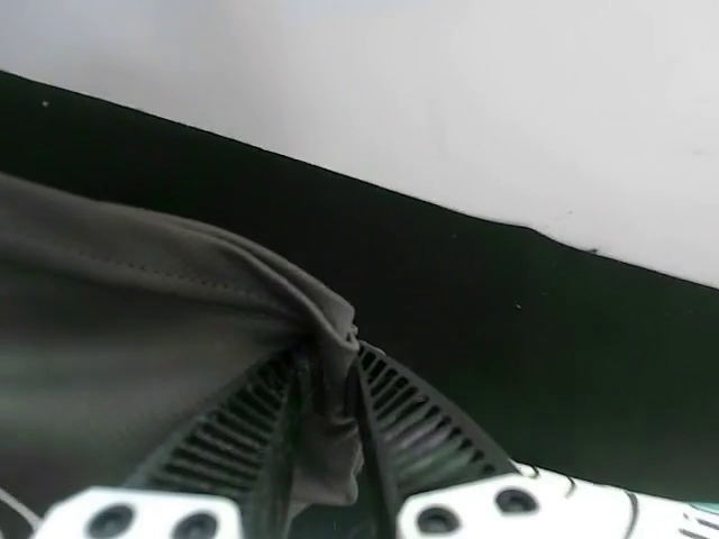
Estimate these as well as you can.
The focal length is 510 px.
How far is the spot at <126, 508> from where the picture was taken?

~7.5cm

What's the straight distance from the spot at <126, 508> over to the spot at <224, 521>?

~1.4cm

What's the depth of the spot at <224, 521> in this frame?

~7.5cm

